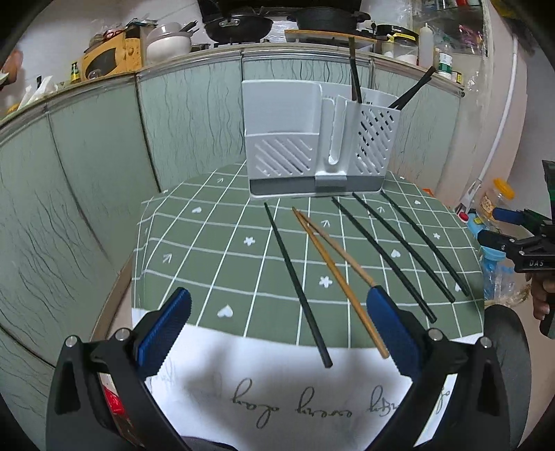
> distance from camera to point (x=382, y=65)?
0.50 meters
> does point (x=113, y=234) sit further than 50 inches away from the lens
no
